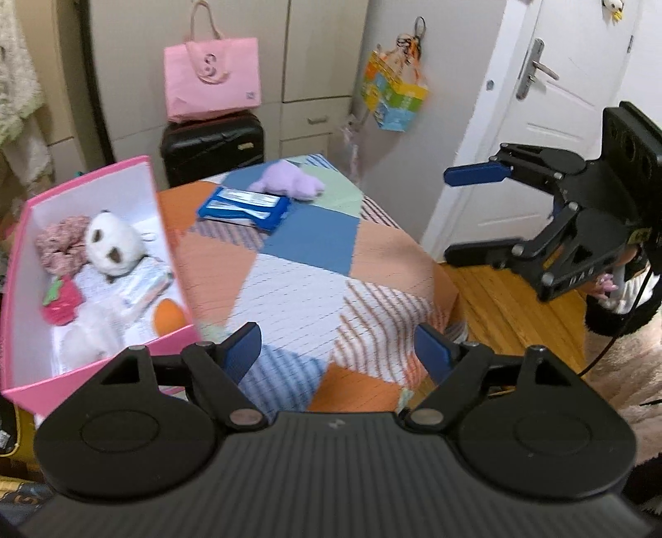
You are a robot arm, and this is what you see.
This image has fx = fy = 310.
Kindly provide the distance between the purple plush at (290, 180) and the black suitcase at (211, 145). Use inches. 22.5 in
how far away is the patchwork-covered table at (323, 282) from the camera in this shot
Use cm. 38.7 cm
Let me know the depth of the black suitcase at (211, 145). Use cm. 88.6 cm
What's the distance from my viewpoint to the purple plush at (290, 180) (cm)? 47.3 cm
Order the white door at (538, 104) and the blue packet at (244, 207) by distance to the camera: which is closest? the blue packet
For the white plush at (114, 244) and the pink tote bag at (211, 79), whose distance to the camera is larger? the pink tote bag
